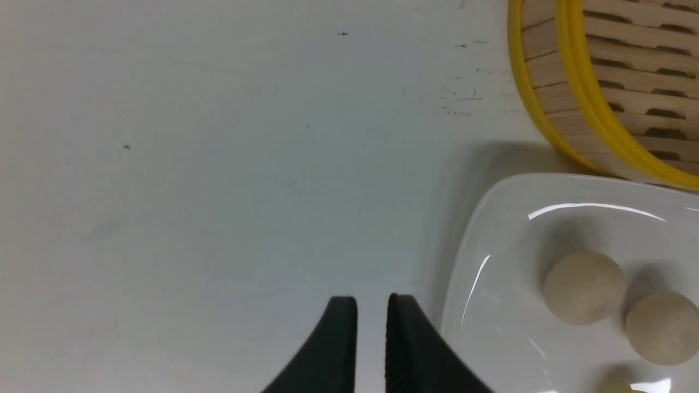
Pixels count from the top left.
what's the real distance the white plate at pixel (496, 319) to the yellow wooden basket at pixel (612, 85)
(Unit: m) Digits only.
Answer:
0.17
